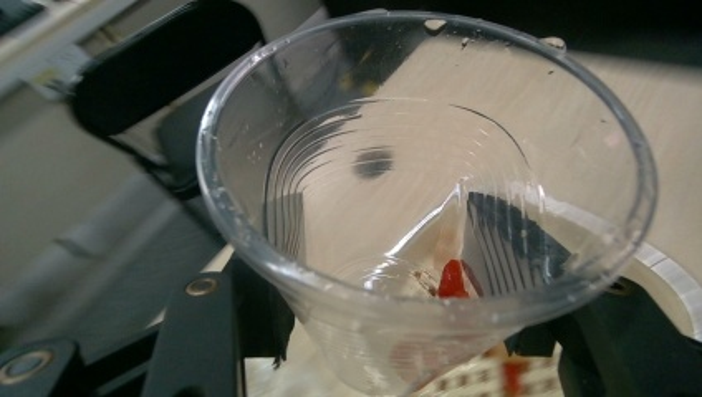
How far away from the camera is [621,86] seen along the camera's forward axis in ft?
1.36

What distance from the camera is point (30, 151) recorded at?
44.33 inches

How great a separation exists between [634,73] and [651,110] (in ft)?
0.21

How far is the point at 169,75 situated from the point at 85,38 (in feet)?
1.95

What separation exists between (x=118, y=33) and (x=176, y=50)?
0.62 meters

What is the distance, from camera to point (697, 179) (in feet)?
1.09

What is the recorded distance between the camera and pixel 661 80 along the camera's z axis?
1.337 ft

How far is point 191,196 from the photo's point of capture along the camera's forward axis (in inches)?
38.09

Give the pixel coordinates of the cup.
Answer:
(373,191)

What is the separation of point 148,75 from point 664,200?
85.1 centimetres

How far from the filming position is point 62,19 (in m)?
1.04

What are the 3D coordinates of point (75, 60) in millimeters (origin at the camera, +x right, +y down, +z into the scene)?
(-850, -427, 1098)

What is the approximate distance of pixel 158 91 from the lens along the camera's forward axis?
768 mm

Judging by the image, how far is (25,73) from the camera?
1.02 m

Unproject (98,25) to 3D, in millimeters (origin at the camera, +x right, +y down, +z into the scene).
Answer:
(-784, -538, 1106)
